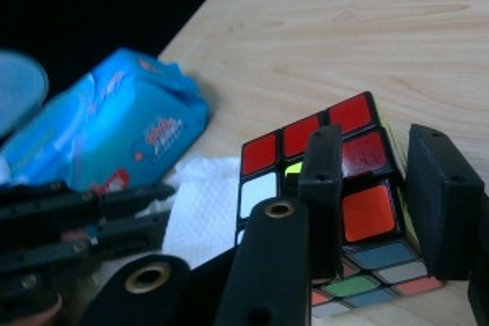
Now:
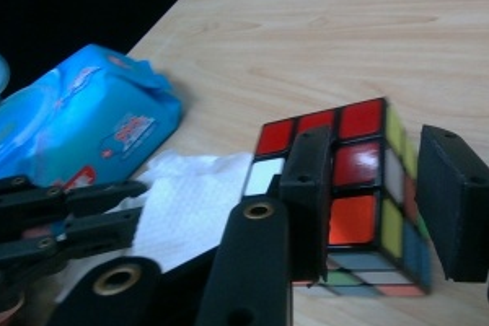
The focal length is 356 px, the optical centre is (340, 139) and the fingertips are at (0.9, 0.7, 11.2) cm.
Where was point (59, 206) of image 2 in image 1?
[93, 209]
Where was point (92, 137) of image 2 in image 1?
[124, 141]
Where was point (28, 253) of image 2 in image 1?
[64, 257]
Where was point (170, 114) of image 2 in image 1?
[197, 116]
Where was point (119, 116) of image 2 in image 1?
[149, 119]
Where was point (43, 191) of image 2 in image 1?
[78, 195]
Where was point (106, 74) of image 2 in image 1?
[135, 78]
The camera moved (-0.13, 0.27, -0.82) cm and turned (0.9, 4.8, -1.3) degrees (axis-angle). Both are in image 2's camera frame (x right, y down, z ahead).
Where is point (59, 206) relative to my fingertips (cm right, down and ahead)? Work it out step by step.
Match in image 1: (93, 209)
Lens distortion: small, but the parallax is too slight for a reliable depth
Depth ~ 19.7 cm
Right of the camera ~ -15.7 cm
Down from the camera ~ 3.7 cm
From the fingertips = (right, down, depth) - fingertips = (-15.7, 3.7, 19.7) - (0.9, 0.7, 11.2) = (-16.6, 3.0, 8.5) cm
Is that point where the fingertips would close? no
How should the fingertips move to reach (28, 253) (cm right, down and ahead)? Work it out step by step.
Match in image 1: (64, 257)
Lens distortion: small
With the camera's turn undone = (64, 257) rotated by (-0.9, -4.8, 1.3) degrees = (8, 265)
Parallax in x = 8 - 28 = -20 px
Pixels from centre = 8 - 340 = -332 px
Depth = (focal length * move right - pixels from centre * move ahead) / parallax = (356 * (-0.13) - (-332) * (-0.82)) / (-20) = (-46.28 - 272.24) / (-20) = -318.52 / (-20) = 15.9 cm
Right of the camera ~ -14.1 cm
Down from the camera ~ 5.1 cm
From the fingertips = (right, down, depth) - fingertips = (-14.1, 5.1, 15.9) - (0.9, 0.7, 11.2) = (-15.0, 4.4, 4.7) cm
Is that point where the fingertips would close? no
